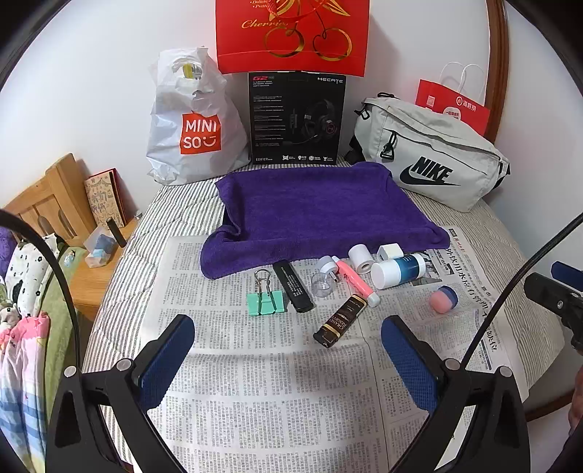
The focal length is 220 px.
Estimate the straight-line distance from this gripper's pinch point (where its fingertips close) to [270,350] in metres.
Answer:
0.118

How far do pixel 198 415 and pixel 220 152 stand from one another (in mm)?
454

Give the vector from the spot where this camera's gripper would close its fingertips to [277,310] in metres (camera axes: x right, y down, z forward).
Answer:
(-0.012, 0.033, 0.124)

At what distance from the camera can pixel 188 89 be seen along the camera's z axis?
0.277m

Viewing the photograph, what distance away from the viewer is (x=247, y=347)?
8.90 inches

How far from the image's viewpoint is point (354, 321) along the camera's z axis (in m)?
0.248

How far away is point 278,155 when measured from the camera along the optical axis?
0.505 metres

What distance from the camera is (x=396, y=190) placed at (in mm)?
397

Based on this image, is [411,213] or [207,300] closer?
[207,300]

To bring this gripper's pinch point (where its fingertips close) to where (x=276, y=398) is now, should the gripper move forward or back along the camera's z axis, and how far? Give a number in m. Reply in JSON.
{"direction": "forward", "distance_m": 0.054}

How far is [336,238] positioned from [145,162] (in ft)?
2.101

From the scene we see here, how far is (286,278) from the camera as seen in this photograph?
28.0 centimetres

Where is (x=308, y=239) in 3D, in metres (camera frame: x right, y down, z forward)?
(0.026, -0.018, 0.291)

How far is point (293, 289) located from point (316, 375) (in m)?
0.107

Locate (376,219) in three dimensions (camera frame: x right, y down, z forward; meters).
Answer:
(0.157, -0.058, 0.371)

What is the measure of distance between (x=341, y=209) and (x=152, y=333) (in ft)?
1.170

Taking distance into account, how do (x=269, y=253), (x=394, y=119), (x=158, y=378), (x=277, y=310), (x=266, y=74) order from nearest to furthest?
(x=158, y=378) → (x=277, y=310) → (x=269, y=253) → (x=266, y=74) → (x=394, y=119)

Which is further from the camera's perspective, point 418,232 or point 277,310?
point 418,232

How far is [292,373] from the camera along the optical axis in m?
0.203

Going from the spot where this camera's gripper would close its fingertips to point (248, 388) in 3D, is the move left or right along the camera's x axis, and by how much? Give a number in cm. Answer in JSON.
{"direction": "left", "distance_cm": 3.9}

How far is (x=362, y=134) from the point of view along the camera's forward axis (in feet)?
1.557

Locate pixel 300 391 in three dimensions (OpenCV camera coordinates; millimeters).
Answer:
(12, 136, 190)

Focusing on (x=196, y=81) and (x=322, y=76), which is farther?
(x=322, y=76)

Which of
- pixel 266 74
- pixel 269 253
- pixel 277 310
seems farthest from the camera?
pixel 266 74

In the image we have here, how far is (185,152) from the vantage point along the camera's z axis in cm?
39.3

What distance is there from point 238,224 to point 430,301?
30.5 cm

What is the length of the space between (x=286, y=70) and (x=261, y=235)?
0.354 meters
